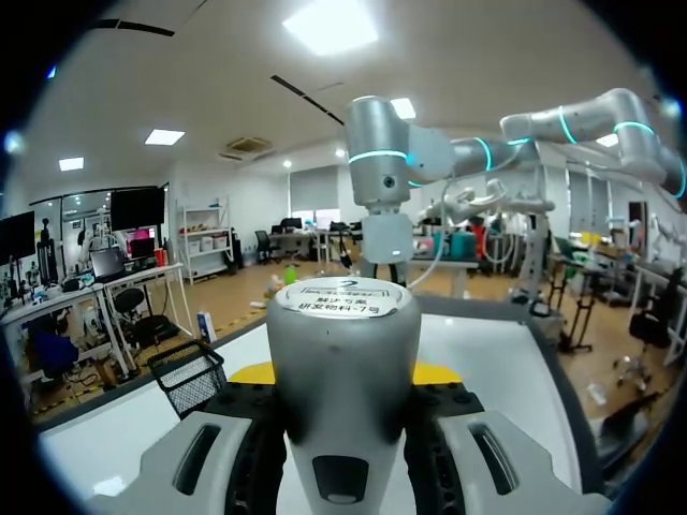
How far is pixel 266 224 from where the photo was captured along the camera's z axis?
553.5cm

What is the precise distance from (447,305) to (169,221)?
16.965ft

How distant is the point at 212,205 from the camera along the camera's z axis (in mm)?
4207

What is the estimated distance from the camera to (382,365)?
6.2 cm

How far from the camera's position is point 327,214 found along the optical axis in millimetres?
5574

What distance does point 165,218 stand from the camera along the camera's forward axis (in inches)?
139.52

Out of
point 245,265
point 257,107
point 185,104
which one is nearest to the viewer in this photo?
point 185,104

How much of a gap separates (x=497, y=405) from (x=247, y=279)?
168.39 inches

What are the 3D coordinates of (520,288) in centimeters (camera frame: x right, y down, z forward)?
(164.9, 21.8, 174.0)

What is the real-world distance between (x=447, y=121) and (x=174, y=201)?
5259 mm

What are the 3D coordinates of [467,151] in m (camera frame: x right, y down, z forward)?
(0.266, -0.256, 0.415)

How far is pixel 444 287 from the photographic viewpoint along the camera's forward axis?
10.093 feet

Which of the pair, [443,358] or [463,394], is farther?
[443,358]

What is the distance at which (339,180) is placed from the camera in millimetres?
5323

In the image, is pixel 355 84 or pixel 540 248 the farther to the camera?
pixel 355 84

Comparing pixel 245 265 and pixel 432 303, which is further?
pixel 245 265

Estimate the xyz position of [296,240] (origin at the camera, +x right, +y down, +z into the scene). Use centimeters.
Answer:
(-131.0, -61.7, 557.6)

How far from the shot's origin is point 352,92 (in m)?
2.19

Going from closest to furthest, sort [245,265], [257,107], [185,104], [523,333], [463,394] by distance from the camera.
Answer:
[463,394] < [523,333] < [185,104] < [257,107] < [245,265]

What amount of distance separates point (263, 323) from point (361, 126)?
471 mm

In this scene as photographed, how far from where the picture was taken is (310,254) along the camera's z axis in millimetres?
5484

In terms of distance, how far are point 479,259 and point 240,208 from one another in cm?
508.3

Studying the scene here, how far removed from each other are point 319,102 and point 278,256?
13.531ft
